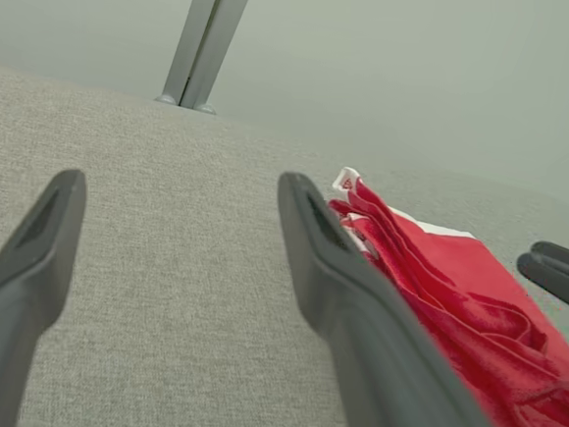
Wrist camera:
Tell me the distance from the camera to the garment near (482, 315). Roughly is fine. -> From where the picture was taken, the garment near (482, 315) is about 11 inches away.
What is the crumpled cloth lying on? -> It is lying on a flat grey surface with a woven look.
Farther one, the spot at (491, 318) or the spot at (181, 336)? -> Of the spot at (491, 318) and the spot at (181, 336), the camera is farther from the spot at (491, 318).
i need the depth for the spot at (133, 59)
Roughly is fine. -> The spot at (133, 59) is at a depth of 26 inches.
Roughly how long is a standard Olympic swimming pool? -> About 50 metres
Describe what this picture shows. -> Two dark gripper fingers reach over a grey woven-looking surface, with crumpled red and white fabric on the right and a metal post at the top.
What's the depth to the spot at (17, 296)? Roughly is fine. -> The estimated depth of the spot at (17, 296) from the camera is 3 inches.
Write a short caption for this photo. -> A robot gripper near a crumpled red cloth on a grey surface.
